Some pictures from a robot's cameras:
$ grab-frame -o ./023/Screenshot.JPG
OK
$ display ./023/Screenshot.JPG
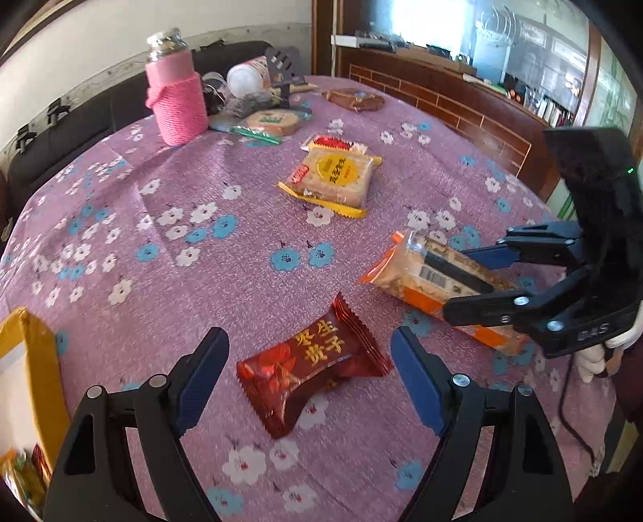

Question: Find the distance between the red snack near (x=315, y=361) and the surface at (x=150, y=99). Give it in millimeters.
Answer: 375

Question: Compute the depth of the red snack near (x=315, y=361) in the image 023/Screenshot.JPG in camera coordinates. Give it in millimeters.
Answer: 109

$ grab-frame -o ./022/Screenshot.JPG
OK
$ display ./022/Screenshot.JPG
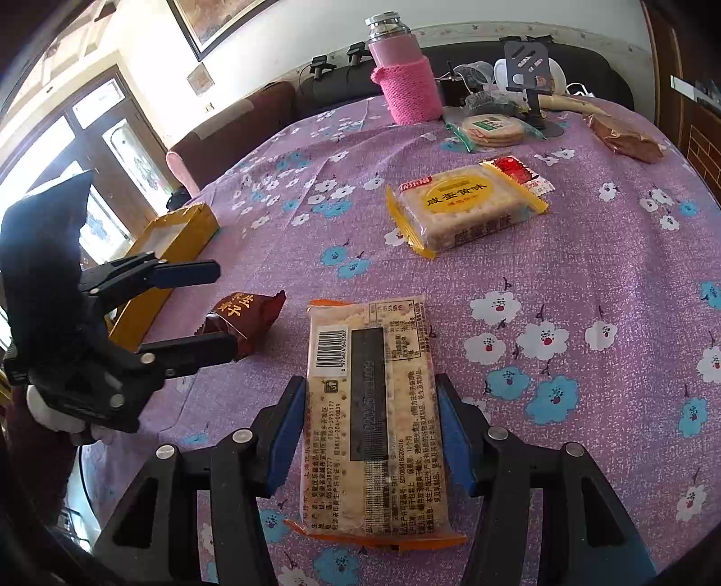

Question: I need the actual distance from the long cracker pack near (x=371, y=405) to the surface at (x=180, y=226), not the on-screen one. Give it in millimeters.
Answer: 458

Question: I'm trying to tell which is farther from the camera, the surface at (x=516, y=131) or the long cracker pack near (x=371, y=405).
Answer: surface at (x=516, y=131)

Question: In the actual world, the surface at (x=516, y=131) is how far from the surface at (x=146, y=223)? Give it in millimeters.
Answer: 3546

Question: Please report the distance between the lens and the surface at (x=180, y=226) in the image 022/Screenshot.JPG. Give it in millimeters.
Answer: 378

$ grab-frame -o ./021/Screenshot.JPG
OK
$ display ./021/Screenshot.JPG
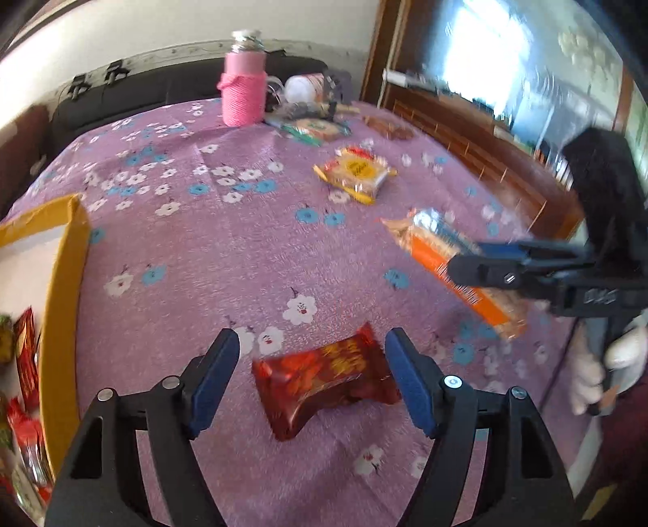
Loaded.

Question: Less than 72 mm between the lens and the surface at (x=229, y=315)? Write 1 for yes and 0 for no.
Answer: 0

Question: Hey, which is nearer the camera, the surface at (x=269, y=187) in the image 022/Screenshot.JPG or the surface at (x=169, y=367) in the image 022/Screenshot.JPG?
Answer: surface at (x=169, y=367) in the image 022/Screenshot.JPG

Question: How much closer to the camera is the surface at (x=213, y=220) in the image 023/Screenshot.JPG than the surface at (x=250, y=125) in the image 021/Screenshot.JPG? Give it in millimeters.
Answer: 165

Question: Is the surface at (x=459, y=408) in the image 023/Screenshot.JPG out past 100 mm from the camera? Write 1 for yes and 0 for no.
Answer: 0

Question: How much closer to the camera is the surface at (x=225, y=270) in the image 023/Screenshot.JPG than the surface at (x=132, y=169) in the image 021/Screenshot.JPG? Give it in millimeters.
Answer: 78

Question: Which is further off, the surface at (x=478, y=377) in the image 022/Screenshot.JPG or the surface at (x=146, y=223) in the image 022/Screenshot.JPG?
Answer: surface at (x=146, y=223) in the image 022/Screenshot.JPG

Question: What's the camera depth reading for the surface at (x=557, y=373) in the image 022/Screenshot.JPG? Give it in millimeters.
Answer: 105

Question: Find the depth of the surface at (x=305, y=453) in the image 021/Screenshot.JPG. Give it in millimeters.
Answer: 106

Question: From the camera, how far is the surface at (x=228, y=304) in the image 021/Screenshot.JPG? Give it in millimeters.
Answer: 163

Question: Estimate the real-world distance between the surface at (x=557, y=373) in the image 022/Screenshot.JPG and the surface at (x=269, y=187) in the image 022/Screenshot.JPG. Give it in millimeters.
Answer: 399

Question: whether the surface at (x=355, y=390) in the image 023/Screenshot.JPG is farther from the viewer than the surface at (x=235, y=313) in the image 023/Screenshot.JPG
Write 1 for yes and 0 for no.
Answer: 0

